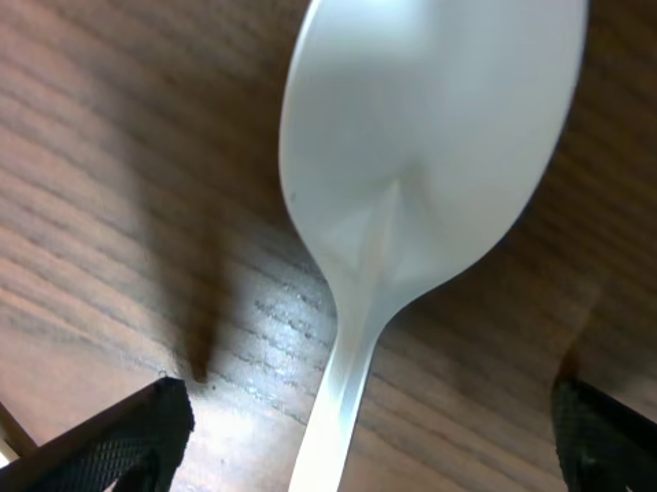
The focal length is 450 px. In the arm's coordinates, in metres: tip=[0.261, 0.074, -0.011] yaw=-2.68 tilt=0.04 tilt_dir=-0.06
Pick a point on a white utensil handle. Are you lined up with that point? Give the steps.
White utensil handle: pixel (321, 459)
Where the gripper would land: (362, 391)
Offset right in the picture ≈ -0.010 m
Offset up in the picture ≈ -0.023 m
Picture right, in the arm's axes = (cos(yaw), sin(yaw)) = (cos(-2.68), sin(-2.68)) = (-0.895, -0.445)
Picture up, in the arm's axes = (-sin(yaw), cos(yaw)) = (0.445, -0.895)
Move = offset right × picture right + offset up × picture up = -0.010 × (-0.895, -0.445) + (-0.023) × (0.445, -0.895) = (-0.001, 0.025) m
Goal = tip + move = (0.261, 0.074) + (-0.001, 0.025) = (0.260, 0.099) m
Distance to move = √((-0.001)² + 0.025²) = 0.025 m
Lined up (within 0.02 m)? 0.025 ≥ 0.02, so no
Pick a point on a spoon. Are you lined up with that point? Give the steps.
Spoon: pixel (431, 85)
Where the gripper would land: (362, 391)
Offset right in the picture ≈ 0.010 m
Offset up in the picture ≈ 0.064 m
Picture right, in the arm's axes = (cos(yaw), sin(yaw)) = (cos(-2.68), sin(-2.68)) = (-0.895, -0.445)
Picture up, in the arm's axes = (-sin(yaw), cos(yaw)) = (0.445, -0.895)
Move = offset right × picture right + offset up × picture up = 0.010 × (-0.895, -0.445) + 0.064 × (0.445, -0.895) = (0.020, -0.062) m
Goal = tip + move = (0.261, 0.074) + (0.020, -0.062) = (0.281, 0.012) m
Distance to move = √(0.020² + (-0.062)²) = 0.065 m
Lined up (within 0.02 m)? 0.065 ≥ 0.02, so no
